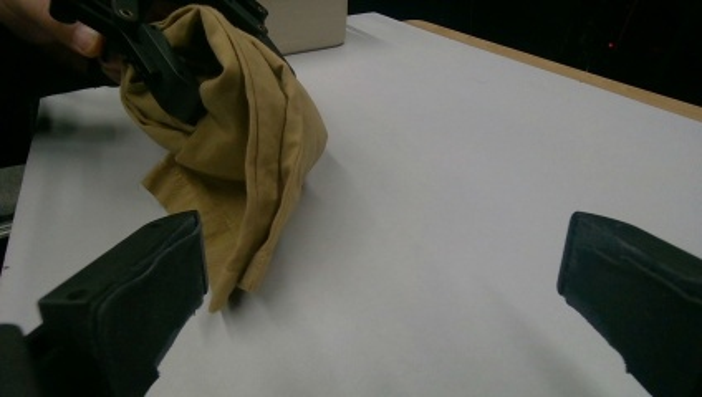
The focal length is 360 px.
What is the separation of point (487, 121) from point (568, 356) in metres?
0.215

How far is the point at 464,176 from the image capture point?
24.9 cm

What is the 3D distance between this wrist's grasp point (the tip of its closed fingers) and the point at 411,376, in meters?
0.072

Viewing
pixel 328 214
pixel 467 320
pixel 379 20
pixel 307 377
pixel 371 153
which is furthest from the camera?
pixel 379 20

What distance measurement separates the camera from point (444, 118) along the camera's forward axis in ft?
1.043

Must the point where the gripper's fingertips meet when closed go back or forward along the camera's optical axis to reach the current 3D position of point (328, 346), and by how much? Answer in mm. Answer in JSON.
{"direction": "forward", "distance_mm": 39}

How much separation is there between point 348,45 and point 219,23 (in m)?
0.349

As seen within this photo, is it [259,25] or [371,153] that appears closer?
[259,25]

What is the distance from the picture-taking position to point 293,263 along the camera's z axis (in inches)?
7.34

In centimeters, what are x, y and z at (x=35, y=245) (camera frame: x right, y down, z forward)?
(-17.3, 2.6, 19.6)

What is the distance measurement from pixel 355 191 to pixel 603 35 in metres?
1.749

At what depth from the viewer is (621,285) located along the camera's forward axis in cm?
7.1

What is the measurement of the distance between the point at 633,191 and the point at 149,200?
314 millimetres

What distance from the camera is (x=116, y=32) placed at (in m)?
0.165

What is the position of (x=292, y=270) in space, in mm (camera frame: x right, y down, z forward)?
(-30, 37, 183)

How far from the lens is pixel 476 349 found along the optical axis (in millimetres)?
150

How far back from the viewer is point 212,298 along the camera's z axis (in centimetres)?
16.2

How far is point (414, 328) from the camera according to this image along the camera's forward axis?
158 mm

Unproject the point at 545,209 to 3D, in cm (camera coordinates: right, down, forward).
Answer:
(12.1, 0.7, 22.2)

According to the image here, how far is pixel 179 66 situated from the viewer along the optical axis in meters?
0.164

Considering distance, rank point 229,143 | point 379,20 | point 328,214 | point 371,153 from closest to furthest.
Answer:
1. point 229,143
2. point 328,214
3. point 371,153
4. point 379,20

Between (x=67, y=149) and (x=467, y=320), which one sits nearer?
(x=467, y=320)

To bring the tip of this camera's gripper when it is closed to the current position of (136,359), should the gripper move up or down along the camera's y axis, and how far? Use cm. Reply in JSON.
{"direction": "down", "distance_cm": 2.1}

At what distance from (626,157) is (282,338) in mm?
278

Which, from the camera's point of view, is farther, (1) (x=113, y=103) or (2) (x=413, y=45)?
(2) (x=413, y=45)

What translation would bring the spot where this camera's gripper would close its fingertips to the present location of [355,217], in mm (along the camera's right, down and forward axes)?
(-6, 5, 102)

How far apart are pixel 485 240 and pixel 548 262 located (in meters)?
0.033
